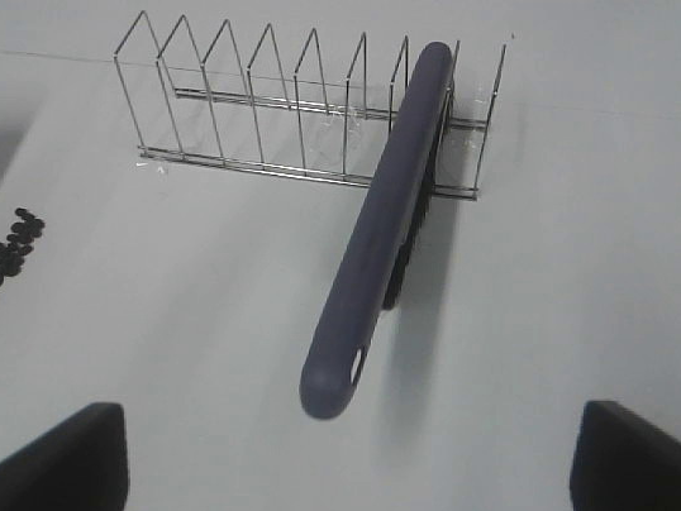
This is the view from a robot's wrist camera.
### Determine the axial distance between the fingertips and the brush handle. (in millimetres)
251

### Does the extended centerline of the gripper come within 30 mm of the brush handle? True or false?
false

